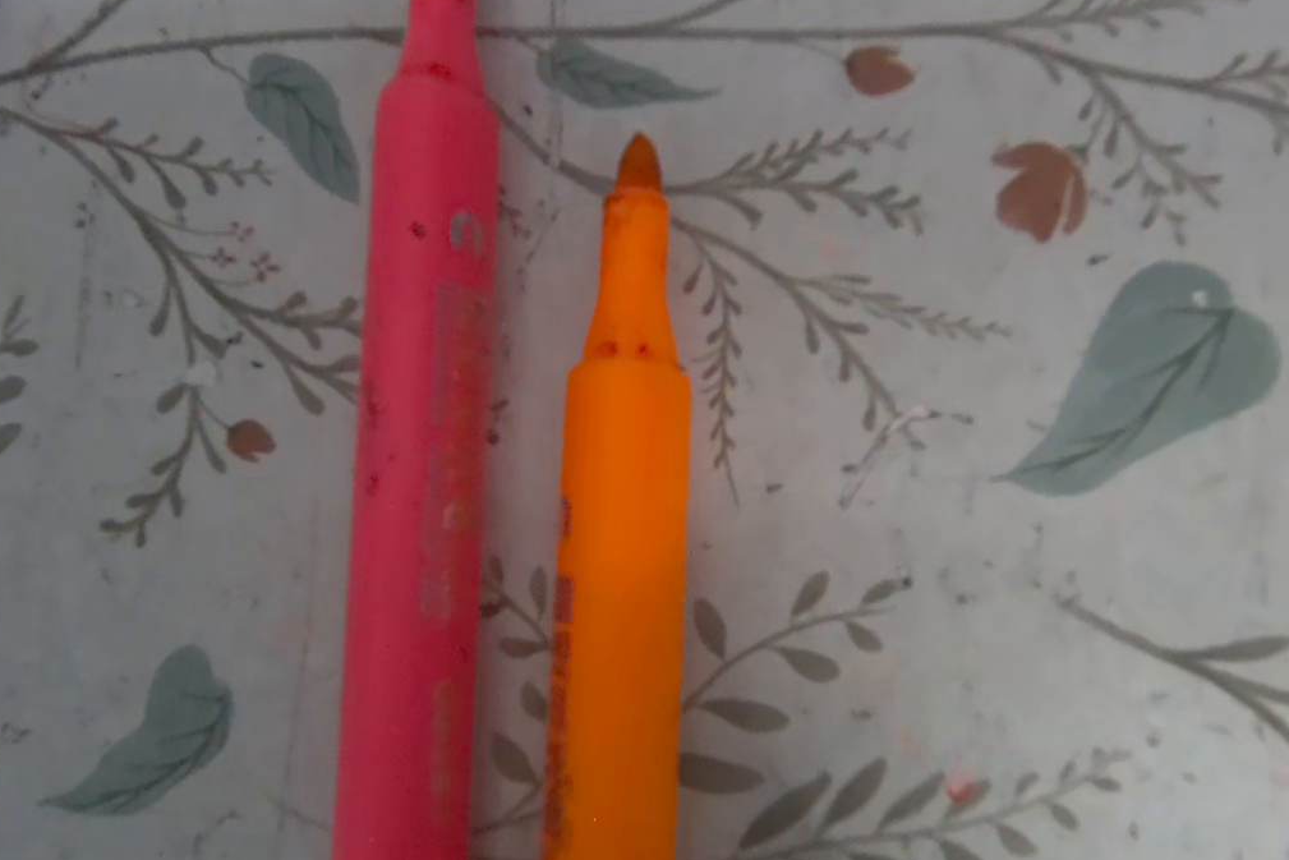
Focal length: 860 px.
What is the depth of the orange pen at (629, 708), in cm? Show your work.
True span ≈ 1.4 cm
Opposite edges: (550, 705), (682, 711)
Span in the image = √((682 − 550)² + (711 − 705)²) = 132 px
Depth = focal length × true span ÷ span in the image = 860 × 1.4 ÷ 132 = 9.1 cm
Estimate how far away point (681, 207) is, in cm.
10.9
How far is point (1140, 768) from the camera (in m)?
0.10
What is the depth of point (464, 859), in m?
0.10
